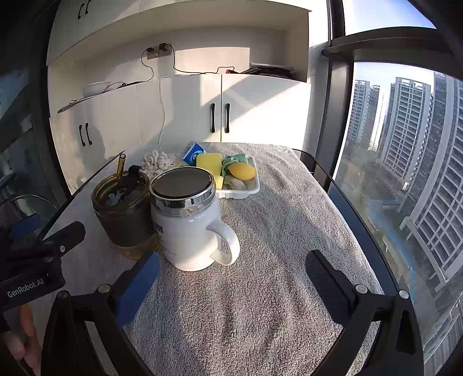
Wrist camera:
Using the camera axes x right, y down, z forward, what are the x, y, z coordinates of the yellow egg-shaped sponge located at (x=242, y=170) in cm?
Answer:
[2.1, -6.4, 37.5]
